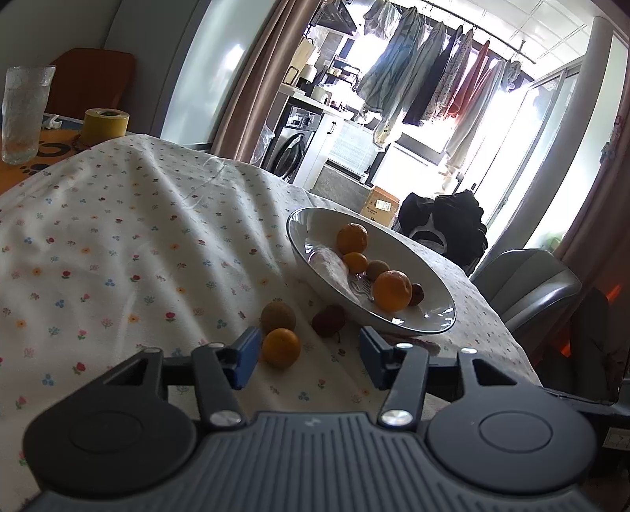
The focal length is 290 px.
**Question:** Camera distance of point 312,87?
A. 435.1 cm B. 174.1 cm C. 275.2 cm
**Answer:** B

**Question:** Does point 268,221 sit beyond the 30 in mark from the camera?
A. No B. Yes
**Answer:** A

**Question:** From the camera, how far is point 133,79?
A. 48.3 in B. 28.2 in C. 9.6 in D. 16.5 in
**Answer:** B

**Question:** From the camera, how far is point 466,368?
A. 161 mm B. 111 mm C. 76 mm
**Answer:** C

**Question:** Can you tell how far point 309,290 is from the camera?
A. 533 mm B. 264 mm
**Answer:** B

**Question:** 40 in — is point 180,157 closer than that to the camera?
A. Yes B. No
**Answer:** A

